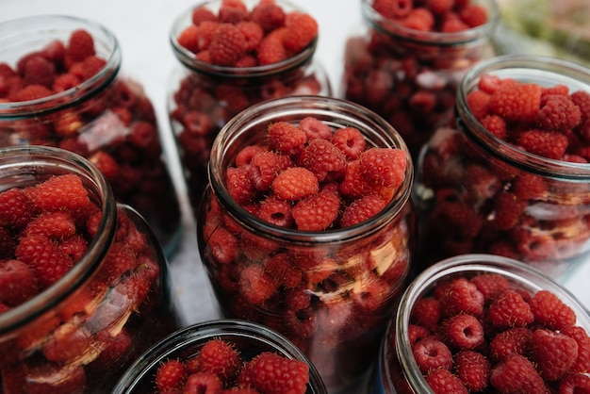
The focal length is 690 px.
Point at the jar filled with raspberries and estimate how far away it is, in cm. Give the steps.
Pixel: (310, 226)
Opposite edges: (290, 99), (335, 387)
Apparent span = sqrt((335 - 290)^2 + (387 - 99)^2) = 291 px
Real span: about 11.8 cm
Depth = focal length * real span / apparent span = 690 * 11.8 / 291 = 28.0 cm
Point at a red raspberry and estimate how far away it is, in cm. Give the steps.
Pixel: (516, 102)
Opposite edges: (489, 105), (540, 99)
Apparent span = sqrt((540 - 489)^2 + (105 - 99)^2) = 51 px
Real span: about 2.3 cm
Depth = focal length * real span / apparent span = 690 * 2.3 / 51 = 31.1 cm
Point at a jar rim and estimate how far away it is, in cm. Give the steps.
Pixel: (302, 110)
Opposite edges: (211, 150), (413, 178)
Apparent span = sqrt((413 - 211)^2 + (178 - 150)^2) = 204 px
Real span: about 8.9 cm
Depth = focal length * real span / apparent span = 690 * 8.9 / 204 = 30.1 cm
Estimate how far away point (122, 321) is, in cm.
26.8
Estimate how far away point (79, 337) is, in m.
0.254
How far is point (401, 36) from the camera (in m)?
0.367
